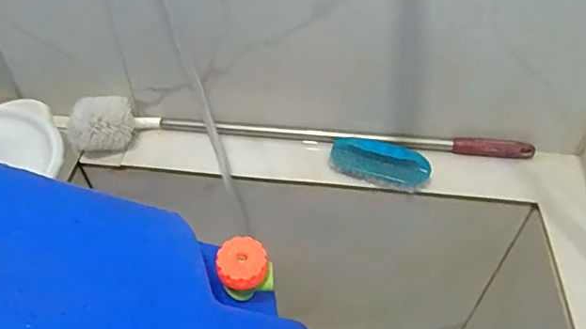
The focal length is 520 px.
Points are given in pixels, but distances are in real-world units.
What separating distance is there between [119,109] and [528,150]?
1.721ft

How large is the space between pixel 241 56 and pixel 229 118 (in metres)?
0.099

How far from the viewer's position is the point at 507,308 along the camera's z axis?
0.840m

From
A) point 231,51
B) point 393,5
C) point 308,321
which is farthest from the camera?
point 308,321

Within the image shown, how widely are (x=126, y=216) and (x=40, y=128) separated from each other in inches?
13.69

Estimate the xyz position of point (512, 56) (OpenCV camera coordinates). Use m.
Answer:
(0.246, -0.122, 0.589)

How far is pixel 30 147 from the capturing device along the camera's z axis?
1.977 ft

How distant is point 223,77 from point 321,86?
124mm

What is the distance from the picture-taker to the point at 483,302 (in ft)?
2.870

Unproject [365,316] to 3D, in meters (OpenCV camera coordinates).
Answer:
(0.124, 0.260, 0.922)

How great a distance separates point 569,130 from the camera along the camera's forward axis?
65.2cm

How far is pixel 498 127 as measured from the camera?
67.2cm

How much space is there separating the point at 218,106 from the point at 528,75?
37.9 cm

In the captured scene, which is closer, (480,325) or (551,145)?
(551,145)

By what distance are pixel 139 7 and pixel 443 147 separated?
418 mm

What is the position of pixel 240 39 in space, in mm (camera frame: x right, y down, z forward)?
(-63, -148, 611)

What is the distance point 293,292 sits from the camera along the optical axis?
920mm

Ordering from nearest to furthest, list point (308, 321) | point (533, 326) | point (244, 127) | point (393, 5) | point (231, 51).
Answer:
point (393, 5), point (231, 51), point (244, 127), point (533, 326), point (308, 321)

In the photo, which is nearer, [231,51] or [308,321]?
[231,51]

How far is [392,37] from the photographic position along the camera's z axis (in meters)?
0.593

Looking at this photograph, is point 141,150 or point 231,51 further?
point 141,150

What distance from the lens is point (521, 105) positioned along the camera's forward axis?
0.635 metres

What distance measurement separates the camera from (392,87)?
64.2 cm
